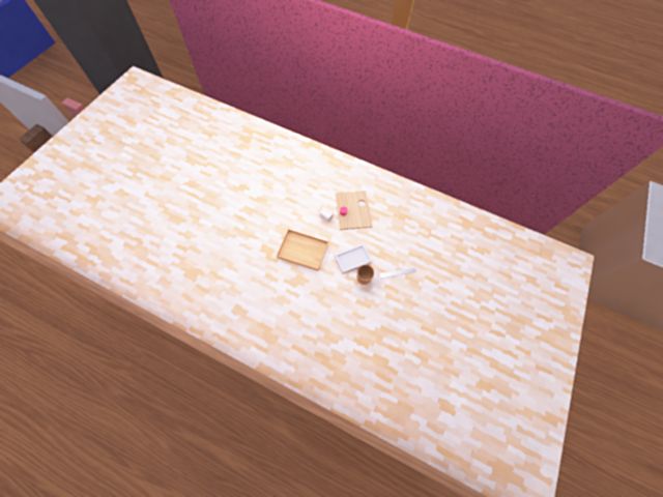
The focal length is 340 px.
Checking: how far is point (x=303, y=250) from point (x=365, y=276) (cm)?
20.8
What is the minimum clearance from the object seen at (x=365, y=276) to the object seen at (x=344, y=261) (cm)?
1.3
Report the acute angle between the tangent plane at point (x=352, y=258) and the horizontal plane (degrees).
0
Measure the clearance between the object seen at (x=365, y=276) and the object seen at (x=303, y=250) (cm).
11.2
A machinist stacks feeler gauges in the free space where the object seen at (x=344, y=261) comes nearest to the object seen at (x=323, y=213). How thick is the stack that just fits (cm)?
11.3
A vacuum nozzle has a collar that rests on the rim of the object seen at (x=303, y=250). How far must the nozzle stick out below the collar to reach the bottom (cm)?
1.7
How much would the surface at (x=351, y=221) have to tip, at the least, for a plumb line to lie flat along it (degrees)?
90
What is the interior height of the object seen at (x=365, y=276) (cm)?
4.0
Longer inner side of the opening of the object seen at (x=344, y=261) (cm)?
8.6
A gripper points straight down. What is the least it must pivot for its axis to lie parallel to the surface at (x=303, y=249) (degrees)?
90
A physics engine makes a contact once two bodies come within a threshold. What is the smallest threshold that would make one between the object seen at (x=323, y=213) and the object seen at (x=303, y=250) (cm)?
6.7
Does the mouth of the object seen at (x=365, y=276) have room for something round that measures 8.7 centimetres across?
no
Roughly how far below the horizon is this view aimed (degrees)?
65
